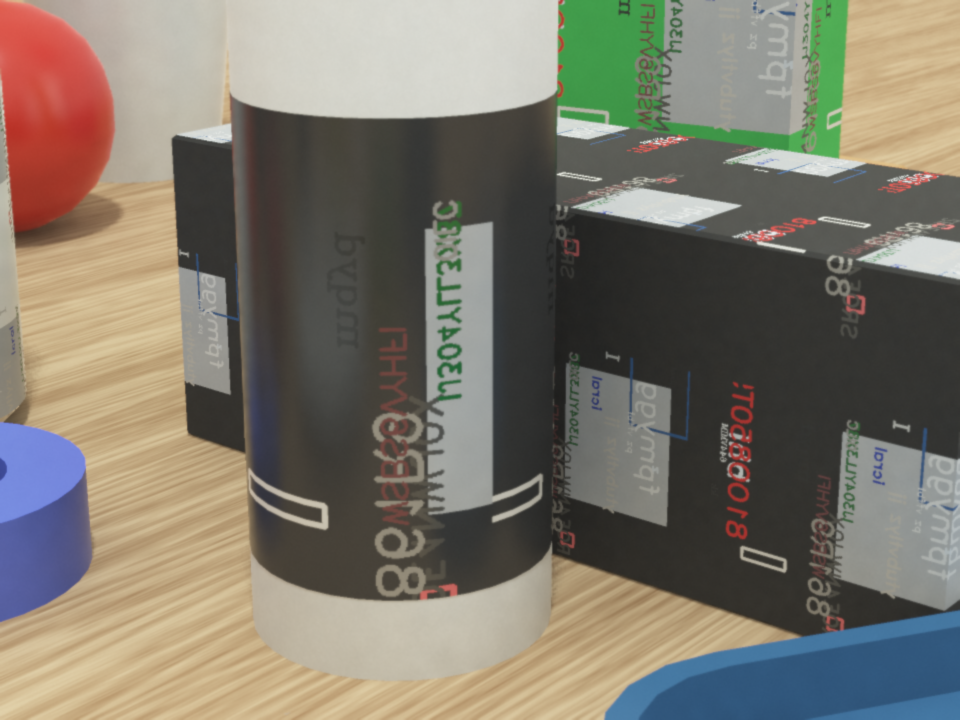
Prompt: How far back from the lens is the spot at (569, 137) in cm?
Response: 40

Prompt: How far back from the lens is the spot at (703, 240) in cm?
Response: 32

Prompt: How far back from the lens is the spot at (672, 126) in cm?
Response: 48

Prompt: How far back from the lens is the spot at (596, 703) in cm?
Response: 31

